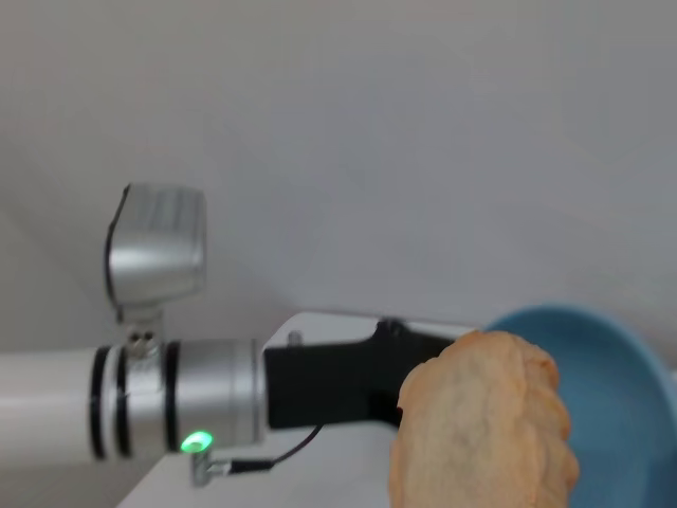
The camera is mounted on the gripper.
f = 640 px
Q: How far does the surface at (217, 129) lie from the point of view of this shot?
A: 651 mm.
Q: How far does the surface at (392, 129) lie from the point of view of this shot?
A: 515 mm.
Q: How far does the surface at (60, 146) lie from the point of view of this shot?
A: 852 mm.
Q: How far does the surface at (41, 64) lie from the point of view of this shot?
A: 728 mm.
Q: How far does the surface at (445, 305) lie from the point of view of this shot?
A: 649 mm.
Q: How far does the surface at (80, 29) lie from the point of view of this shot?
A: 654 mm.
